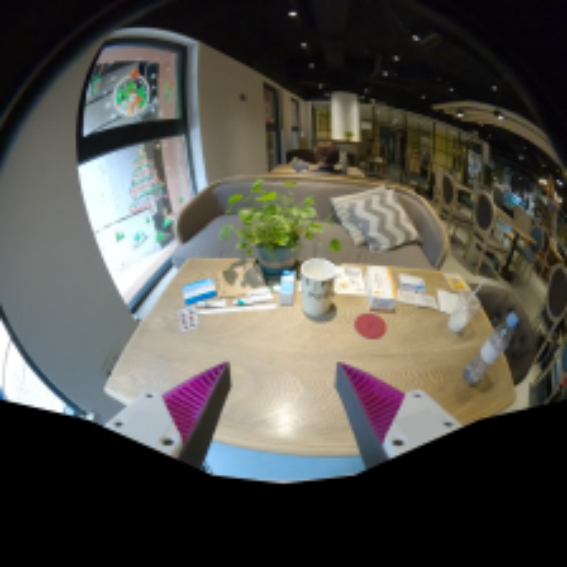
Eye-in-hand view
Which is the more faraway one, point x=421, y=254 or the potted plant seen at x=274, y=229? Point x=421, y=254.
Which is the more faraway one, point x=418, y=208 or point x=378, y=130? Point x=378, y=130.
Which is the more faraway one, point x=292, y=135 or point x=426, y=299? Point x=292, y=135.
